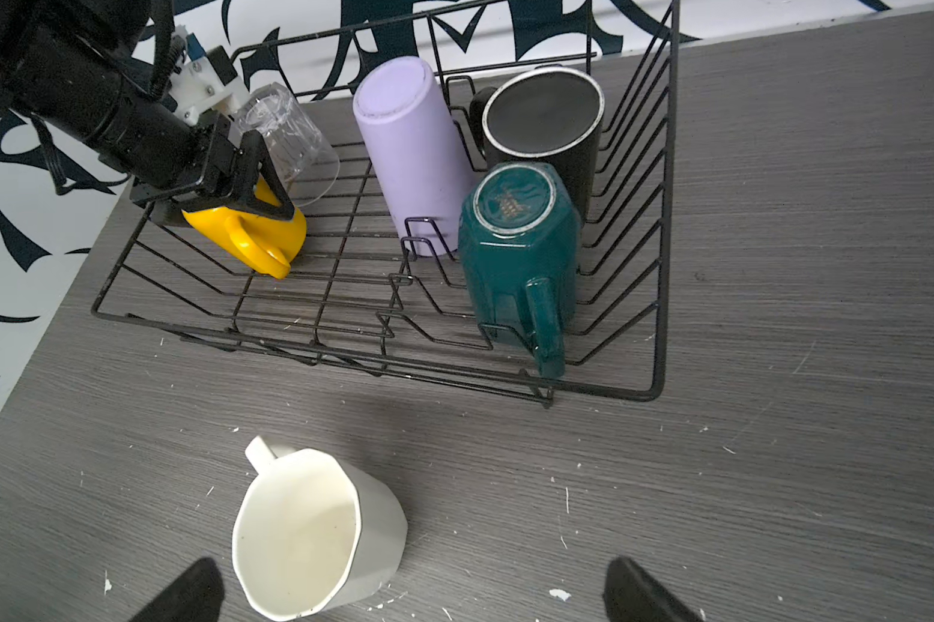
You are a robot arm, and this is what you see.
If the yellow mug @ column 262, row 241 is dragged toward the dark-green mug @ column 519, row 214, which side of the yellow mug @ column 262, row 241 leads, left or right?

right

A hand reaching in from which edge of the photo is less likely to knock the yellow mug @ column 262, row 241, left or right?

right

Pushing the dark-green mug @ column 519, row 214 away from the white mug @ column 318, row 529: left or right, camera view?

right

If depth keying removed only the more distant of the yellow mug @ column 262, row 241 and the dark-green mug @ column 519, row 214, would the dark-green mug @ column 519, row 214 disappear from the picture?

no

